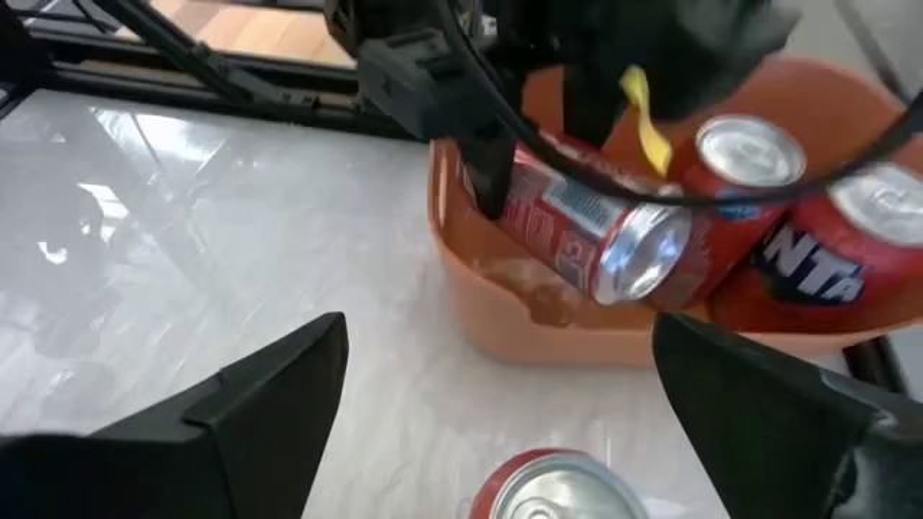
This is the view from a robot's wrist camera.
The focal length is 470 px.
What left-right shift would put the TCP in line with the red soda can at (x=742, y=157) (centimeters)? right: 14.0 centimeters
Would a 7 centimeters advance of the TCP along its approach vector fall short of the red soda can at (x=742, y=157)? yes
